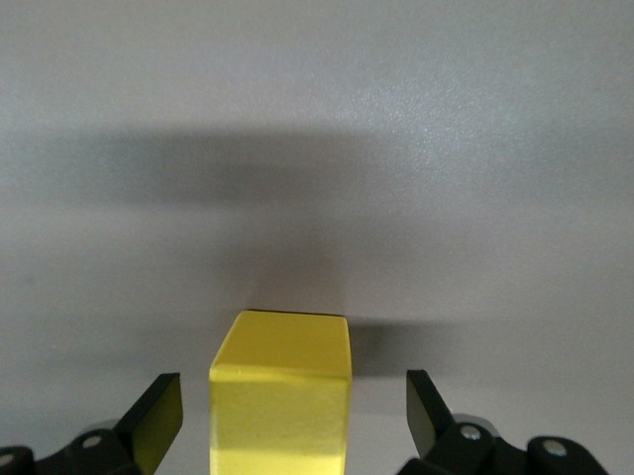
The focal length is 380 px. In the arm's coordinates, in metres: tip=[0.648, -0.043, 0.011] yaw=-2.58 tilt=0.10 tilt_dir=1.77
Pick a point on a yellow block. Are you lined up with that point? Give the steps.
Yellow block: at (282, 391)
Spot straight below the gripper: (294, 378)
Offset right in the image ≈ -0.001 m
Offset up in the image ≈ 0.015 m (measured parallel to the ground, though from here the point appears below the landing spot)
Image right, in the arm's axes = (cos(yaw), sin(yaw)) = (cos(-2.58), sin(-2.58)) = (-0.846, -0.533)
Image up, in the arm's axes = (-sin(yaw), cos(yaw)) = (0.533, -0.846)
Move = offset right × image right + offset up × image up = -0.001 × (-0.846, -0.533) + 0.015 × (0.533, -0.846) = (0.009, -0.012) m
Target = tip + move = (0.648, -0.043) + (0.009, -0.012) = (0.657, -0.055) m
Distance to move = √(0.009² + (-0.012)²) = 0.015 m
Lined up (within 0.02 m)? 0.015 < 0.02, so yes
